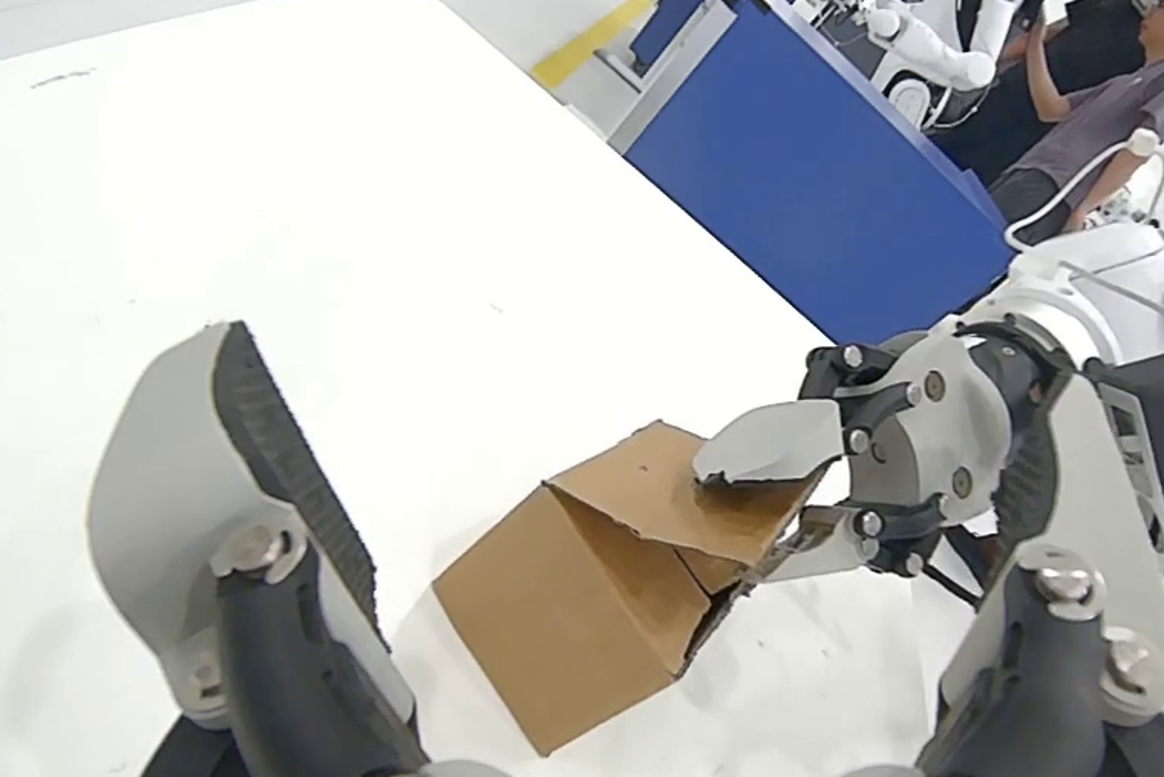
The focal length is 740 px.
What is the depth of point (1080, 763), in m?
0.069
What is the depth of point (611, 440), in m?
0.420
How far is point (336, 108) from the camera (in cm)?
43.7
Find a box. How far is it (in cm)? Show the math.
Position in the image: (596, 589)
Edge pixels: (554, 477), (701, 643)
Size in the image = √((701 − 554)² + (643 − 477)²) = 222 px
Physical size ≈ 7.7 cm
Depth = focal length × physical size / size in the image = 740 × 7.7 / 222 = 25.7 cm
